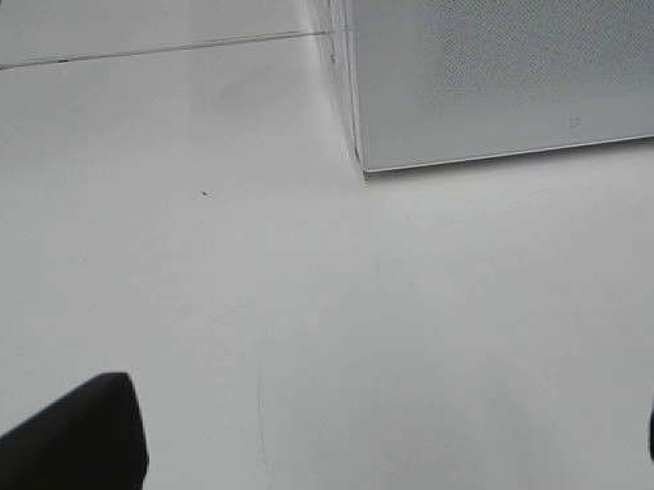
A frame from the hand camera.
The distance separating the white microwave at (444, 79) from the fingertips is 42 centimeters.
